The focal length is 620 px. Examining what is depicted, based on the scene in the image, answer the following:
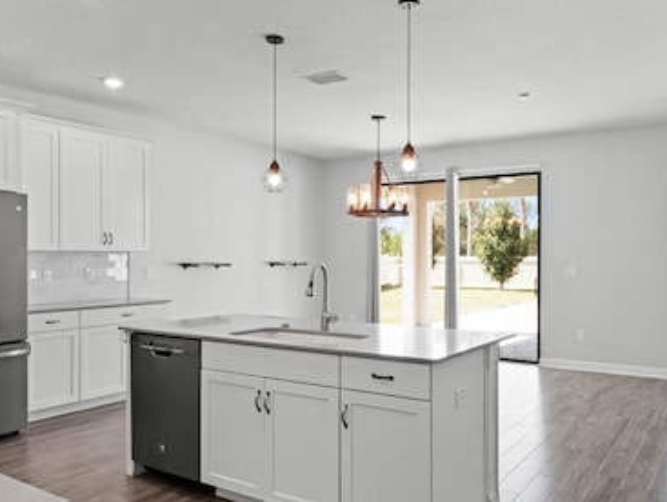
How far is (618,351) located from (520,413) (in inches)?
84.4

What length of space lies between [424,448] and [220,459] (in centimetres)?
123

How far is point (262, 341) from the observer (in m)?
3.05

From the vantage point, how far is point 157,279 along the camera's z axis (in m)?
6.30

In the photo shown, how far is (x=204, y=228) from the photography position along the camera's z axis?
6.85m

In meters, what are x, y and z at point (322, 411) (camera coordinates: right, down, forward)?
(-0.04, 0.74, 2.83)

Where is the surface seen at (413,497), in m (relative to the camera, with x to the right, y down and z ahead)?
(0.34, 1.02, 2.54)

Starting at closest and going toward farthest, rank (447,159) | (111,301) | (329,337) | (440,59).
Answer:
1. (329,337)
2. (440,59)
3. (111,301)
4. (447,159)

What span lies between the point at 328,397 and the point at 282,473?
0.49 m

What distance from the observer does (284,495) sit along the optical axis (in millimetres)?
2977

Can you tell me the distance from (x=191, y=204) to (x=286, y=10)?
3574mm

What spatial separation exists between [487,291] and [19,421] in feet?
18.7

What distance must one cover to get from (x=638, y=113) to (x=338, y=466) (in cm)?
470

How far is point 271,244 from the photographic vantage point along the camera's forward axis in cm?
781

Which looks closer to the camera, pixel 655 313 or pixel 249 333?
pixel 249 333

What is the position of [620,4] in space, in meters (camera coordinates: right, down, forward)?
(1.55, -1.33, 3.26)

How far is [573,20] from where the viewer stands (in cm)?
351

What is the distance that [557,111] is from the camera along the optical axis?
5693mm

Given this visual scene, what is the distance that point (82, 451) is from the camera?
4128 mm

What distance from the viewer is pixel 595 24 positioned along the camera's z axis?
355cm

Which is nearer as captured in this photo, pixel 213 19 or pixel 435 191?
pixel 213 19

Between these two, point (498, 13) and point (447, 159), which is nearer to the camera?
point (498, 13)

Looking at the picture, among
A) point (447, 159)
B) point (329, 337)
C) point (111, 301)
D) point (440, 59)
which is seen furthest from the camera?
point (447, 159)
